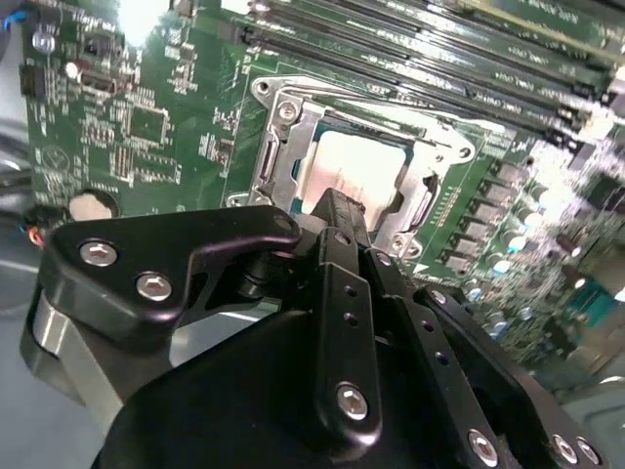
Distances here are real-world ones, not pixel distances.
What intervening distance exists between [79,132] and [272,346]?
0.494 ft

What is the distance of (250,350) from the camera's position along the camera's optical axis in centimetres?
7.4

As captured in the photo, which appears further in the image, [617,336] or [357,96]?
[617,336]

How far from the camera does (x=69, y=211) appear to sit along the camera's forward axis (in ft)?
0.612

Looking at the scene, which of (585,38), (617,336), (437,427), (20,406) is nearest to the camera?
(437,427)

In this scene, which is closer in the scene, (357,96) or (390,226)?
(357,96)

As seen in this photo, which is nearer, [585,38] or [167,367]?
[167,367]

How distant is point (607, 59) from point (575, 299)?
13.1 cm

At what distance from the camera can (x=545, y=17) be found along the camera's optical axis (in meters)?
0.148

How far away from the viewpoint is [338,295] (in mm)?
91

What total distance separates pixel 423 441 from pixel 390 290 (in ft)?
0.147

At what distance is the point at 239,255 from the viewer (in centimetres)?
10.4

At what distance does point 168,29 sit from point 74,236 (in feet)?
0.370

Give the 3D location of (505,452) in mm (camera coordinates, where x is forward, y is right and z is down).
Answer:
(69, 35, 40)

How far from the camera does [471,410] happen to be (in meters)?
0.075

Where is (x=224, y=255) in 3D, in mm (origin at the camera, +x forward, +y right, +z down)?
(96, -22, 6)

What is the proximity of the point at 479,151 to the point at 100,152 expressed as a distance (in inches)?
6.88

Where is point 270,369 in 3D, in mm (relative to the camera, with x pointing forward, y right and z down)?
(72, -8, 26)

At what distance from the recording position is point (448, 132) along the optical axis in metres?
0.171

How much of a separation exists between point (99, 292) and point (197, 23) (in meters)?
0.125

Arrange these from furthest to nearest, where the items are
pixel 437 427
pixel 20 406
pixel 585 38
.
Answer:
pixel 20 406 → pixel 585 38 → pixel 437 427

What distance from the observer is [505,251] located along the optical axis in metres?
0.205

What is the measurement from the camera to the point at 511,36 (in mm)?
151
